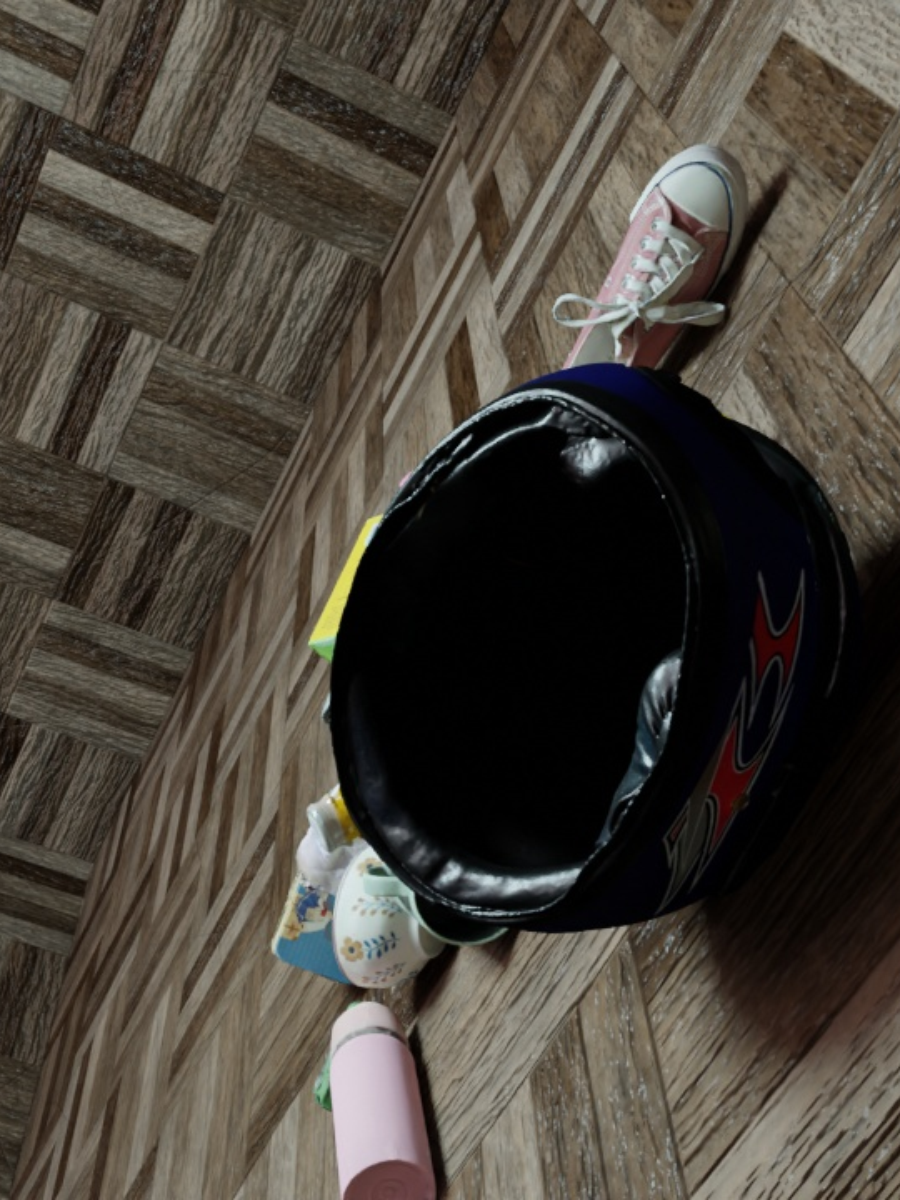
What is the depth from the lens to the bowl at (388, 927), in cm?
121.4
